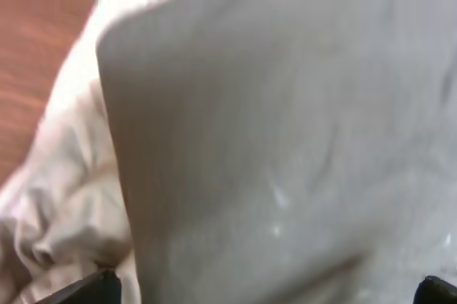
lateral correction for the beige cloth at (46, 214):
Left
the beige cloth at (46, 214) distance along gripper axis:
0.075 meters
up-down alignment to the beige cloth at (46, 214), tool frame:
0.023 meters down
